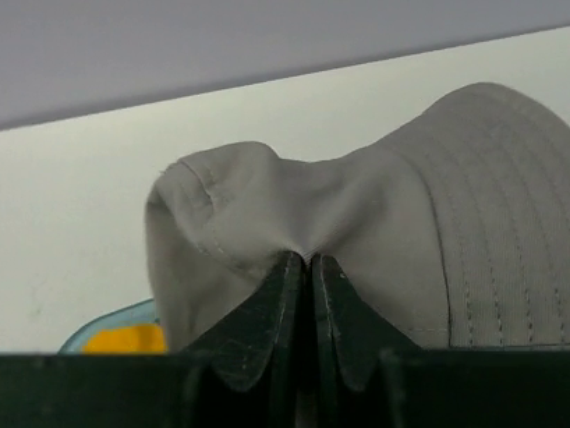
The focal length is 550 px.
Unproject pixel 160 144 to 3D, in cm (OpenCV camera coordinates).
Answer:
(-16.2, -9.2, 72.4)

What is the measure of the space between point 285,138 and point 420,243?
50.5 centimetres

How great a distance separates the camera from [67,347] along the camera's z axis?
545 mm

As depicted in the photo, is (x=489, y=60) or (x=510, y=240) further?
(x=489, y=60)

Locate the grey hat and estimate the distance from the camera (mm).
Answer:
(464, 218), 177 mm

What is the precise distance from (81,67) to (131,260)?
0.851 feet

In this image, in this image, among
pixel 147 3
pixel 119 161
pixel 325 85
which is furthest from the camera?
pixel 119 161

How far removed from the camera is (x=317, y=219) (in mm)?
151

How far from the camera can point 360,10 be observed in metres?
0.596

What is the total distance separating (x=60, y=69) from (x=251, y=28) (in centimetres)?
26.6

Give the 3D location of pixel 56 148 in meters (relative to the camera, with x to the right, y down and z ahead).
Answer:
(-0.324, -0.094, 0.787)

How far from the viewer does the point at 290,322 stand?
9.7 cm

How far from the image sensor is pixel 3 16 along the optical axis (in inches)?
24.74

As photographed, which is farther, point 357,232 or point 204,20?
point 204,20

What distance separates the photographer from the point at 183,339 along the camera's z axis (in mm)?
155

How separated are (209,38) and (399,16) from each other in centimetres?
22.3

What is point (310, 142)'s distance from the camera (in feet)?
2.123

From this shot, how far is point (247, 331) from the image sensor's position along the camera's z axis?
0.091 m
